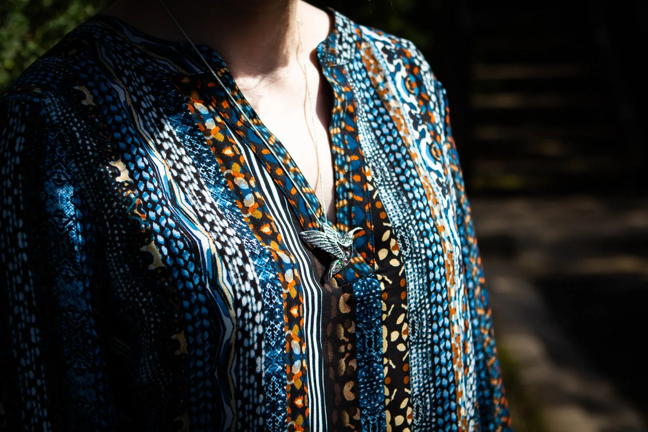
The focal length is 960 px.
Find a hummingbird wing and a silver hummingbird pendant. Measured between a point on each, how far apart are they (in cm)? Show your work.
Hummingbird wing: pixel (322, 241), depth ~ 92.5 cm
Silver hummingbird pendant: pixel (331, 245), depth ~ 92.9 cm
Offset in the image plane ~ 1.0 cm
Depth offset = 92.9 - 92.5 = 0.4 cm
Distance = sqrt(offset in the image plane**2 + depth offset**2) = sqrt(1.0**2 + 0.4**2) = 1.1 cm
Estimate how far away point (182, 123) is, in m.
0.906
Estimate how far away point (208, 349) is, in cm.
87.0
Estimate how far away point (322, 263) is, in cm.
92.9
